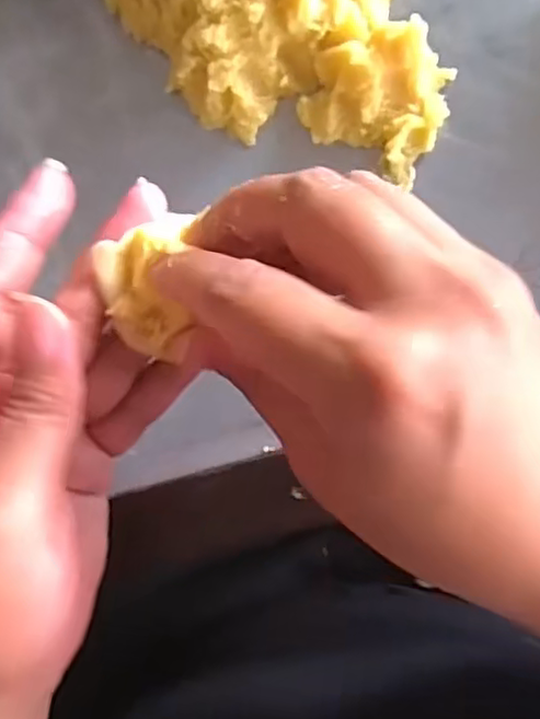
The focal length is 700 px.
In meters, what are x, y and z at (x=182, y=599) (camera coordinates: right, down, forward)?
(-0.049, 0.134, 0.389)

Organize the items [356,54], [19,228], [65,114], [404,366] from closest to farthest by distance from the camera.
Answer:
1. [404,366]
2. [19,228]
3. [356,54]
4. [65,114]

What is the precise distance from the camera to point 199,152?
0.307 meters

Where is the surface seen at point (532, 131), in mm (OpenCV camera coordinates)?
(106, -92, 281)

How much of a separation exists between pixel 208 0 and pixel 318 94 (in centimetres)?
5.7

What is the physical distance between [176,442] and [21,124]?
0.520ft

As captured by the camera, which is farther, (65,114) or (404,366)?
(65,114)

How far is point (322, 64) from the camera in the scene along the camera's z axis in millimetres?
287

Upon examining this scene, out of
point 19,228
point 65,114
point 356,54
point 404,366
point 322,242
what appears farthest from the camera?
point 65,114

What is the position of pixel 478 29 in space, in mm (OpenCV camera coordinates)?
(85, -135, 286)

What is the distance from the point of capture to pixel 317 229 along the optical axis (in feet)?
0.586

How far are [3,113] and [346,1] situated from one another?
158 millimetres

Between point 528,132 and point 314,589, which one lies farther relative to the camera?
point 314,589

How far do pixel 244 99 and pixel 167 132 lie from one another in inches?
1.57

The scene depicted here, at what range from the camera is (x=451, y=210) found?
0.932 ft

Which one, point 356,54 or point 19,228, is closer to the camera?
point 19,228

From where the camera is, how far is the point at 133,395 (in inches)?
9.66

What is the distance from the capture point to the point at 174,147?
1.011 feet

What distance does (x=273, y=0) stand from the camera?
0.894 feet

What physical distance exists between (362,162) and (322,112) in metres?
0.026

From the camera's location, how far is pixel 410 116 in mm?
282

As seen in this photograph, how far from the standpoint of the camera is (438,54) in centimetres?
28.4

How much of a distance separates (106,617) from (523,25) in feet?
1.131
